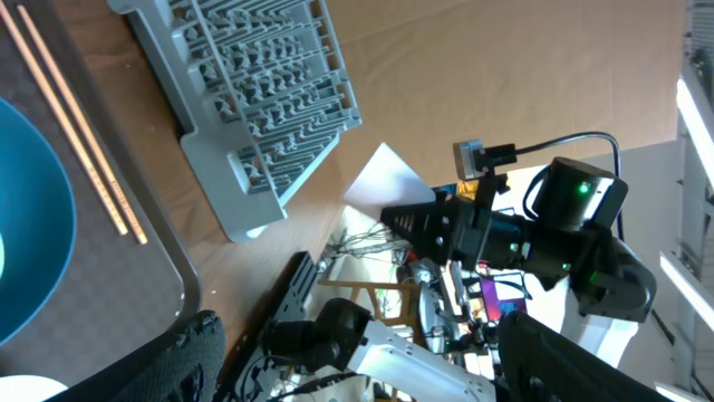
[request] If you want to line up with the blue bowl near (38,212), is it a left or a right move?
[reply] left
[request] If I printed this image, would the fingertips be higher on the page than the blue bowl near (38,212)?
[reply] no
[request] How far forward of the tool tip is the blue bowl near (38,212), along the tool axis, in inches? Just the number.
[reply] 7.0
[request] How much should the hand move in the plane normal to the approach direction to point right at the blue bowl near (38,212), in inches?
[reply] left by 10.0 / down by 2.4
